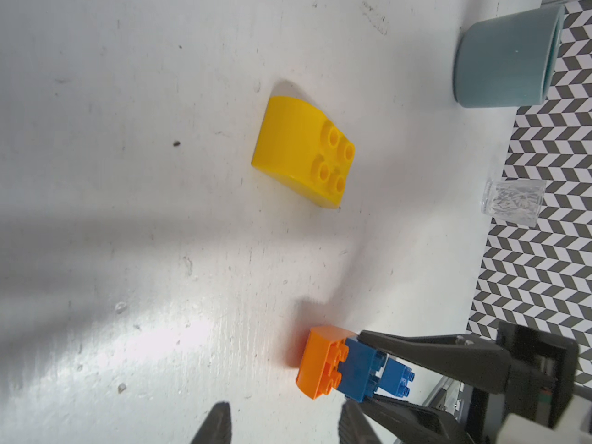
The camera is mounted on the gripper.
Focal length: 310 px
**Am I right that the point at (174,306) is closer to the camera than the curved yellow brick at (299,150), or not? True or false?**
true

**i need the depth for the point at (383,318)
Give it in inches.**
12.5

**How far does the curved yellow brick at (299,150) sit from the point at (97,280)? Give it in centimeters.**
9.7

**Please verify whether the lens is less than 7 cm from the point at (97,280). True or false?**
false

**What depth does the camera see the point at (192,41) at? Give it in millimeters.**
112

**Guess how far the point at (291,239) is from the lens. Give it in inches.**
7.0

